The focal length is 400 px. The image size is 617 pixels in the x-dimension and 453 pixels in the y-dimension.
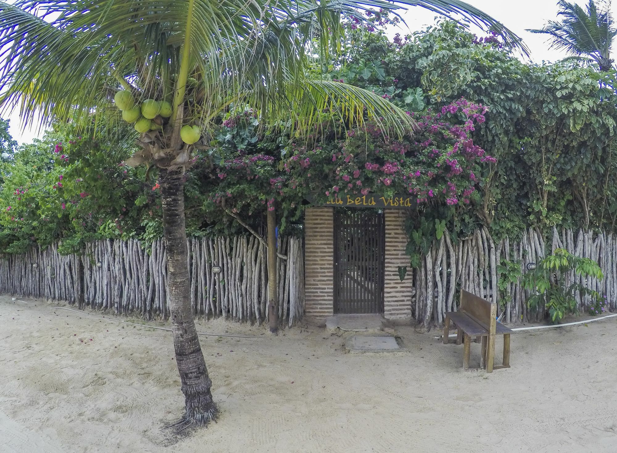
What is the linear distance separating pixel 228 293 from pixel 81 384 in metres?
2.48

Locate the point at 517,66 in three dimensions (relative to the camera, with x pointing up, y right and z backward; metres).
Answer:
(2.34, 3.05, -5.91)

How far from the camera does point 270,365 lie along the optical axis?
16.5ft

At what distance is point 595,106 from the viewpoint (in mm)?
5645

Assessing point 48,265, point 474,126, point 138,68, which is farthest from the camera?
point 48,265

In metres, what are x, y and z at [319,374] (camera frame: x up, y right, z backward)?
(-1.74, 0.13, -4.73)

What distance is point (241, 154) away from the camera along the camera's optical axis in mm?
5918

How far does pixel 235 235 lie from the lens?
662cm

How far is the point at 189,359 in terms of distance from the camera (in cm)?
356

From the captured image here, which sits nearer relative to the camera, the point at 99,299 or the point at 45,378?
the point at 45,378

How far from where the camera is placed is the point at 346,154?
5.16 meters

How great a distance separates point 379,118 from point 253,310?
353cm

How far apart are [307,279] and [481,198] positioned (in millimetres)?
2927

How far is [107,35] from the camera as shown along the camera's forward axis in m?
3.09

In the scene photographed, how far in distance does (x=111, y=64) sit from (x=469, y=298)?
470 centimetres

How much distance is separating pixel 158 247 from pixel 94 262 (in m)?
1.76

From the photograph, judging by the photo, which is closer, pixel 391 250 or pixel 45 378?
pixel 45 378

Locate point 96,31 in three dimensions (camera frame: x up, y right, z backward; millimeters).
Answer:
(1349, -1464, -2793)

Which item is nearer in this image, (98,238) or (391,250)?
(391,250)

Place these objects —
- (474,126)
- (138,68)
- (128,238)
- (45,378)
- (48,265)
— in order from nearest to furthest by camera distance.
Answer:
1. (138,68)
2. (45,378)
3. (474,126)
4. (128,238)
5. (48,265)

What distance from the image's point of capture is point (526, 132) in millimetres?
6082

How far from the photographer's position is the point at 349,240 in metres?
6.71

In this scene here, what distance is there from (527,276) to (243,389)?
159 inches
